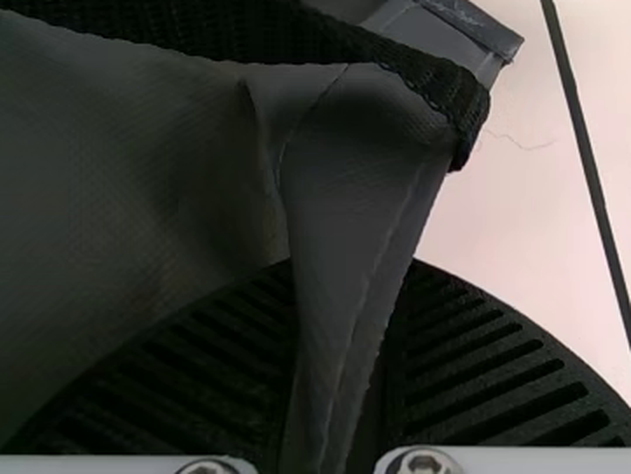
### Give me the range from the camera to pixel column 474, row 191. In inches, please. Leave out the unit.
17.6

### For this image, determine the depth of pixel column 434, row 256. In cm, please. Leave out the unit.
42.1

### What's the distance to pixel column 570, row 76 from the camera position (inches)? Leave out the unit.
20.8

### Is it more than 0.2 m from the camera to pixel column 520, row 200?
yes

